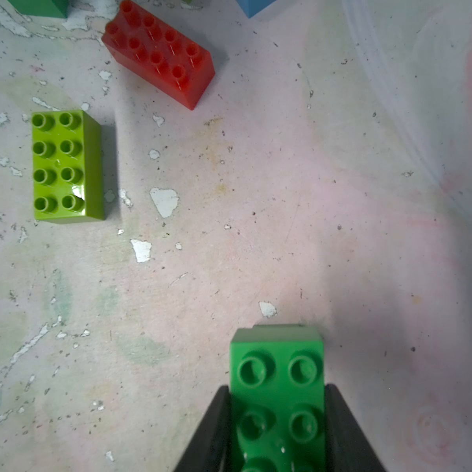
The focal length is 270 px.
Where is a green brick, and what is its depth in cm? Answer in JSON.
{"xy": [276, 354], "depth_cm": 8.4}
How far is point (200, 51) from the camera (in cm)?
17.3
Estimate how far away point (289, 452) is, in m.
0.08
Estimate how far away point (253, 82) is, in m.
0.20
